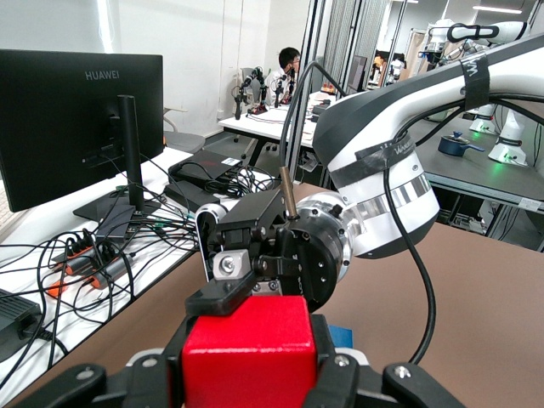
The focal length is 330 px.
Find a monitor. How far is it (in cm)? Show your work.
Location: (76, 120)
Opposite edges: (82, 53), (82, 188)
Size in pixels = 188 - 53 = 135 px
True size: about 33.0 cm
Depth = focal length * true size / size in pixels = 330 * 33.0 / 135 = 80.7 cm
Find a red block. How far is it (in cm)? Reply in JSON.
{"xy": [249, 353], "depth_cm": 11.0}
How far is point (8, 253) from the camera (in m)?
0.738
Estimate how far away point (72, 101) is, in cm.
76.3
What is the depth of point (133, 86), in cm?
94.2
